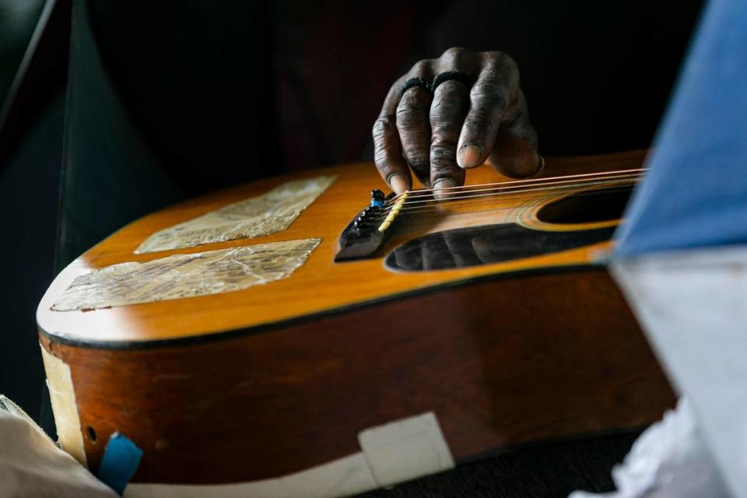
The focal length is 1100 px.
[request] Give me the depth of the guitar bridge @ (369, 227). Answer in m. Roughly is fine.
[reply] 0.88 m
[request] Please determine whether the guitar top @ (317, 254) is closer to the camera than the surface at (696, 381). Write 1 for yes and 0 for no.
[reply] 0
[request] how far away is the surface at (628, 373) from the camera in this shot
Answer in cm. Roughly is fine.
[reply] 74 cm
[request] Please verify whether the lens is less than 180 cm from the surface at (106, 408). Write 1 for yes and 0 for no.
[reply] 1
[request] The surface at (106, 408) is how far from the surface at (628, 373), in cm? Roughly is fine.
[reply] 37 cm
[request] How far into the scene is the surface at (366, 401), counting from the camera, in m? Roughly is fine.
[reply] 0.75 m
